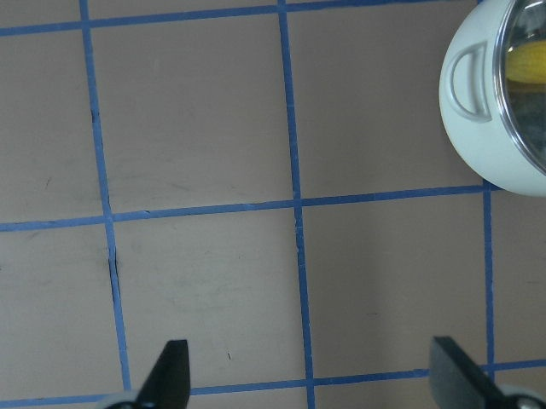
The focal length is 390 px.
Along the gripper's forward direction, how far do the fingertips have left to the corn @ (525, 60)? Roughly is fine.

0.27 m

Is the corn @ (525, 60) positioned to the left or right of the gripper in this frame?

Right

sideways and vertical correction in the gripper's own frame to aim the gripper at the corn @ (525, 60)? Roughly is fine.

0.25 m right and 0.18 m up

